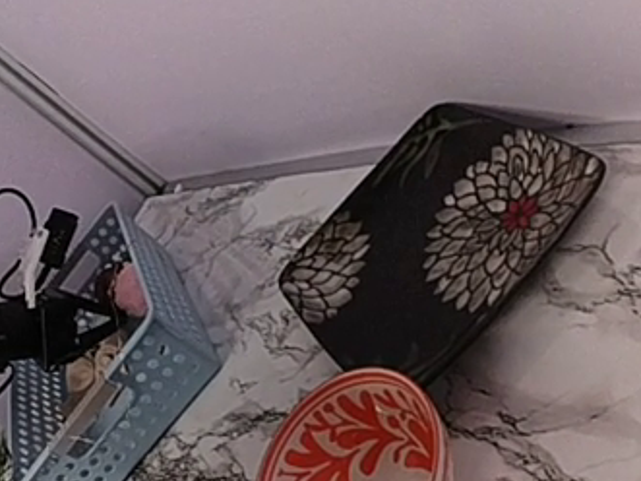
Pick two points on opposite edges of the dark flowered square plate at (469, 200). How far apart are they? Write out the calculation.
True span ≈ 19.6 cm
Opposite edges: (331, 353), (537, 131)
Apparent span = √((537 - 331)² + (353 - 131)²) = 303 px
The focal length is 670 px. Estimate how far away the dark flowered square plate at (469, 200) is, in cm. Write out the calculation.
Depth = focal length × true span / apparent span = 670 × 19.6 / 303 = 43.3 cm
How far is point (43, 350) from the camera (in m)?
0.550
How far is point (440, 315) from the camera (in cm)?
40.1
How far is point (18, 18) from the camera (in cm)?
63.5
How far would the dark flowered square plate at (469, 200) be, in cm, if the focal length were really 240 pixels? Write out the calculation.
Depth = focal length × true span / apparent span = 240 × 19.6 / 303 = 15.5 cm
